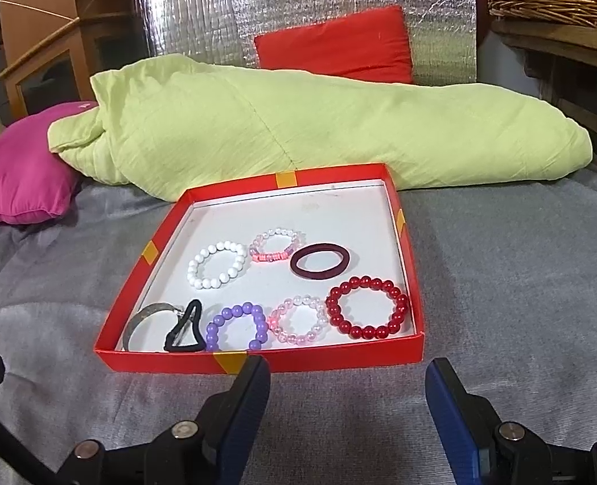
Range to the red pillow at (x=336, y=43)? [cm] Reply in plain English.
The red pillow at (x=336, y=43) has a depth from the camera of 82 cm.
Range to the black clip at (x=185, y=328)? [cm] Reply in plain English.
The black clip at (x=185, y=328) has a depth from the camera of 29 cm.
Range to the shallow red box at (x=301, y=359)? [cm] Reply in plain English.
The shallow red box at (x=301, y=359) has a depth from the camera of 22 cm.
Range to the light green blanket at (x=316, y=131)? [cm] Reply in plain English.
The light green blanket at (x=316, y=131) has a depth from the camera of 43 cm.
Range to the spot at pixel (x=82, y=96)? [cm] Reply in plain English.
The spot at pixel (x=82, y=96) has a depth from the camera of 82 cm.
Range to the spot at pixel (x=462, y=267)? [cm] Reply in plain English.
The spot at pixel (x=462, y=267) has a depth from the camera of 29 cm.
